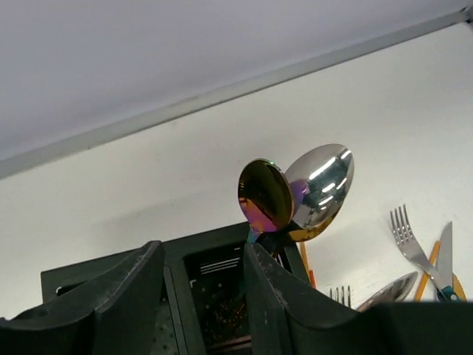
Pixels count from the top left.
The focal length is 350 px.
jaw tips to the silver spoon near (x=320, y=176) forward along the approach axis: 7.5 cm
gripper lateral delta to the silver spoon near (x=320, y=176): right 7.1 cm
